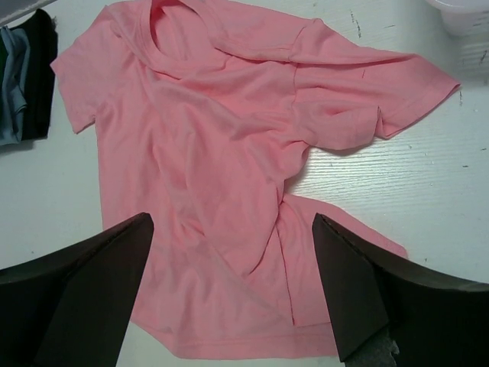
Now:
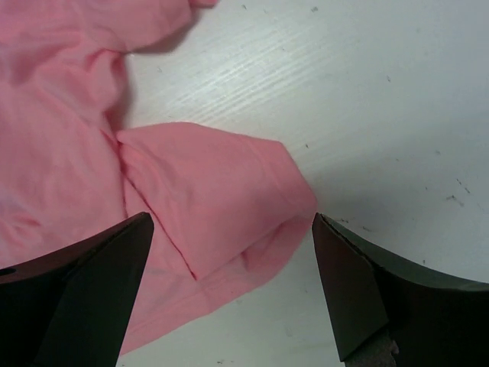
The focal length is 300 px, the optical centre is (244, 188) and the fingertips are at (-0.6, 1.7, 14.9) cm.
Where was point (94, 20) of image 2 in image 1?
[306, 123]
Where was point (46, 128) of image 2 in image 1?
[236, 173]
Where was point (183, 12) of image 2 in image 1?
[368, 138]
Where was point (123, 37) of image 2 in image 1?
[320, 139]
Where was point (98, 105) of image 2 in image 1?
[285, 174]
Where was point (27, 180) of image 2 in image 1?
[209, 201]
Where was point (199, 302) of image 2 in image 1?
[286, 345]
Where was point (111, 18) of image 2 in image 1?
[318, 126]
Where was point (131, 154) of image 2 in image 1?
[287, 212]
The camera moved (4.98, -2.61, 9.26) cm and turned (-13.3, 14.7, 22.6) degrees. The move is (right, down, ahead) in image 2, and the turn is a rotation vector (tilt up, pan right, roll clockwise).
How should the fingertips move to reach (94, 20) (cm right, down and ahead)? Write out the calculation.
In image 1: (306, 123)
Lens distortion: small
Without the rotation = (306, 123) rotated by (13.3, -14.7, -22.6) degrees = (185, 42)
Parallax in x = 185 − 94 = 91 px
Pixels from centre = 185 − 244 = -59 px
Depth = (focal length × move right − pixels from centre × move ahead) ÷ parallax = (300 × 4.98 − (-59) × 9.26) ÷ 91 = (1494 − (-546.34)) ÷ 91 = 2040.34 ÷ 91 = 22.4 cm
Right of the camera ≈ -11.4 cm
Down from the camera ≈ -12.7 cm
From the fingertips = (right, down, depth) − fingertips = (-11.4, -12.7, 22.4) − (-0.6, 1.7, 14.9) = (-10.8, -14.4, 7.5) cm
Between the fingers? no
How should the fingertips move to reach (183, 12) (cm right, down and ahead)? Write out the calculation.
In image 1: (368, 138)
Lens distortion: small
Without the rotation = (368, 138) rotated by (13.3, -14.7, -22.6) degrees = (250, 38)
Parallax in x = 250 − 183 = 67 px
Pixels from centre = 250 − 244 = 6 px
Depth = (focal length × move right − pixels from centre × move ahead) ÷ parallax = (300 × 4.98 − 6 × 9.26) ÷ 67 = (1494 − 55.56) ÷ 67 = 1438.44 ÷ 67 = 21.5 cm
Right of the camera = (x − centre x) × depth ÷ focal length = (183 − 244) × 21.5 ÷ 300 = -4.4 cm
Down from the camera = (y − centre y) × depth ÷ focal length = (12 − 188) × 21.5 ÷ 300 = -12.6 cm
From the fingertips = (right, down, depth) − fingertips = (-4.4, -12.6, 21.5) − (-0.6, 1.7, 14.9) = (-3.8, -14.3, 6.6) cm
Between the fingers? no
